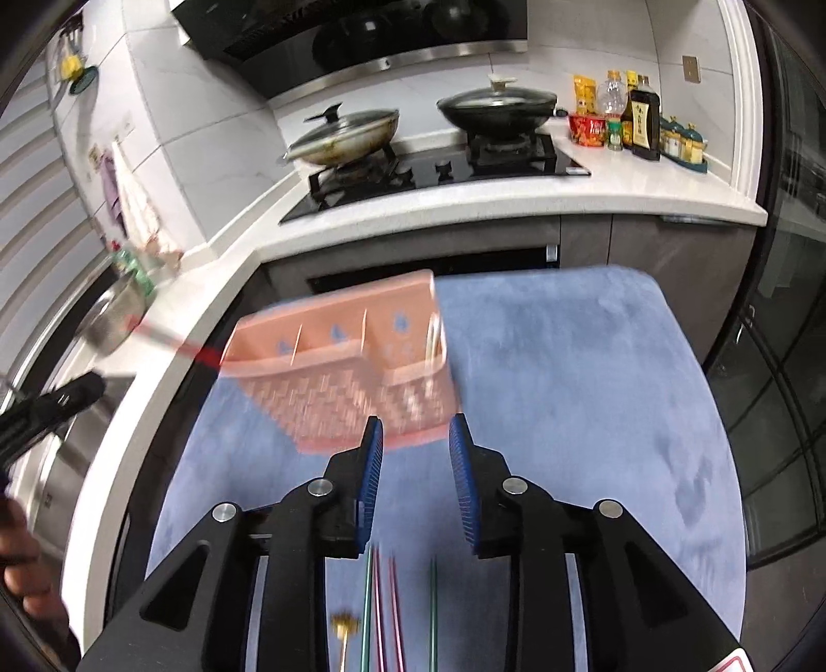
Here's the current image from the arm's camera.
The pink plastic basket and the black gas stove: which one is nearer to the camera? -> The pink plastic basket.
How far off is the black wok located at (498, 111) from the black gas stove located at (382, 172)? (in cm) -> It comes to 35.5 centimeters.
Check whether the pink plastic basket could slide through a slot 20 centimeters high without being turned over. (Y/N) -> Y
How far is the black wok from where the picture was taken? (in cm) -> 56.6 centimeters, roughly.
